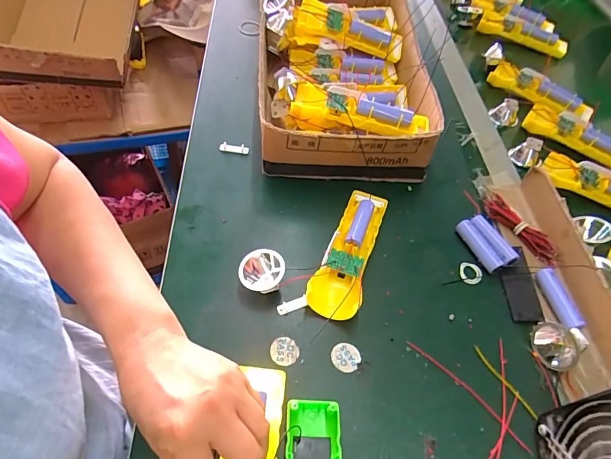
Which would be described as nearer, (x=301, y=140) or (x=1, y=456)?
(x=1, y=456)

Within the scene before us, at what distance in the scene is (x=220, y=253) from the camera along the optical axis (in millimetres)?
415

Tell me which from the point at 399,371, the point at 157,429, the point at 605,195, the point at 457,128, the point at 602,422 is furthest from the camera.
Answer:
the point at 457,128

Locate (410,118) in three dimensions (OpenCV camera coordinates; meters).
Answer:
(0.120, -0.126, 0.463)

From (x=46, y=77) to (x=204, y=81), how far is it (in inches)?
12.34

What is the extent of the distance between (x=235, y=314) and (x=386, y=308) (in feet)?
0.498

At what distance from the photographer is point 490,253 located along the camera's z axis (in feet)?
1.399

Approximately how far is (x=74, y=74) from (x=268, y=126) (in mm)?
456

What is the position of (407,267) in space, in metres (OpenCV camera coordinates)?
(0.110, 0.043, 0.423)

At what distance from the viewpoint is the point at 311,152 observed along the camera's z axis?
0.450m

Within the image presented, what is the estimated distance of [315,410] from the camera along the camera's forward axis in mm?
320

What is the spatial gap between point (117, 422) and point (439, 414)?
0.272m

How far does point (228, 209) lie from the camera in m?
0.448

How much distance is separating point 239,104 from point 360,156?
0.712ft

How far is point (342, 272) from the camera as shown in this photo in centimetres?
38.4

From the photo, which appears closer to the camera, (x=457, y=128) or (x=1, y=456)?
(x=1, y=456)

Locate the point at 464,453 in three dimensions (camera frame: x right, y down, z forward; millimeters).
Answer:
(131, 186, 314)

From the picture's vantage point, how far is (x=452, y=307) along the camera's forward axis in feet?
1.301

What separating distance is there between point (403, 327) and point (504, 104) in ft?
1.365

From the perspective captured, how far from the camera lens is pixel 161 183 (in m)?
1.090

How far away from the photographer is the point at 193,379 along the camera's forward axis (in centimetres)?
23.4

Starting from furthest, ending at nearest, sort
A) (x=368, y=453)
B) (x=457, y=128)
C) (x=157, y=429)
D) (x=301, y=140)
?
(x=457, y=128)
(x=301, y=140)
(x=368, y=453)
(x=157, y=429)

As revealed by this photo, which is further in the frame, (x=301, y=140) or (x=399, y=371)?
(x=301, y=140)
